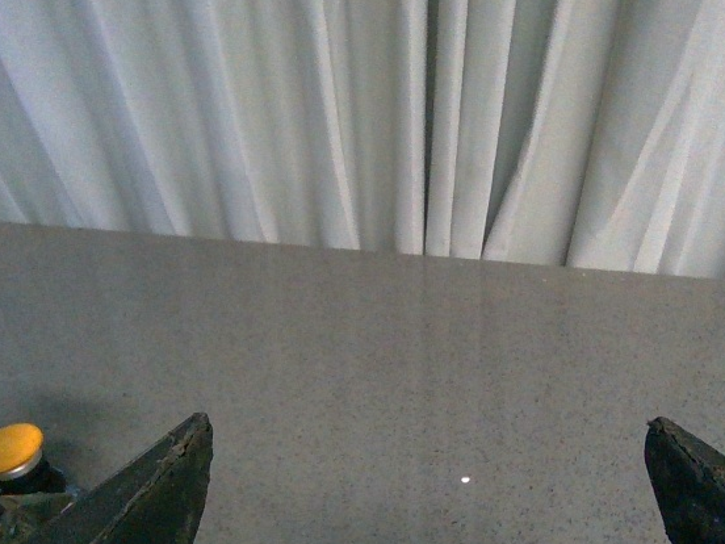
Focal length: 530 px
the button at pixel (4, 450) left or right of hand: left
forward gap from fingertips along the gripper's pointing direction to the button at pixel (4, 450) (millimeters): 154
